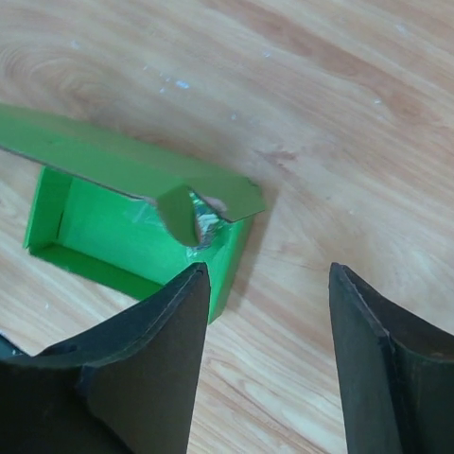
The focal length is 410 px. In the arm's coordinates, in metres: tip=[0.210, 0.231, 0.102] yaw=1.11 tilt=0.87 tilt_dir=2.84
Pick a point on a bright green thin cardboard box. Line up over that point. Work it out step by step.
Bright green thin cardboard box: pixel (129, 243)
Where the gripper would land: (289, 251)
Offset right in the image ≈ -0.102 m
Offset up in the image ≈ 0.004 m
Image right, in the arm's axes = (cos(yaw), sin(yaw)) = (cos(1.11), sin(1.11)) = (0.445, 0.896)
Image up, in the arm's axes = (-sin(yaw), cos(yaw)) = (-0.896, 0.445)
Move = offset right × image right + offset up × image up = -0.102 × (0.445, 0.896) + 0.004 × (-0.896, 0.445) = (-0.049, -0.090) m
New position = tip + move = (0.210, 0.231) + (-0.049, -0.090) = (0.161, 0.141) m
Distance to move = √((-0.049)² + (-0.090)²) = 0.102 m
Lined up before the move (within 0.02 m)? 0.102 ≥ 0.02, so no
